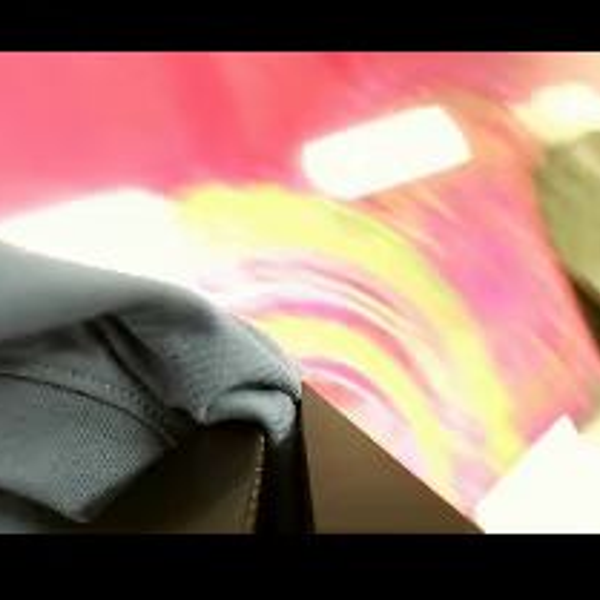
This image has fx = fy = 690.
Of the pair the spot at pixel (311, 354) and the spot at pixel (391, 199), the one farther out is the spot at pixel (391, 199).
The photo places the spot at pixel (274, 139) at a depth of 0.62 meters.
The camera sees the spot at pixel (314, 170) at a depth of 0.65 meters.
